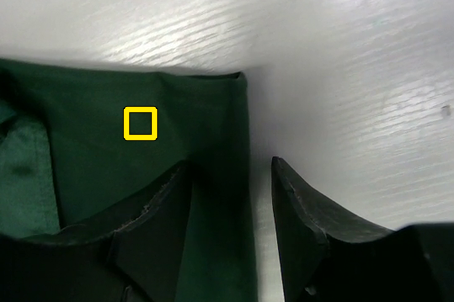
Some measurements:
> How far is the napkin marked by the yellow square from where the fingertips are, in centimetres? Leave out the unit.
5
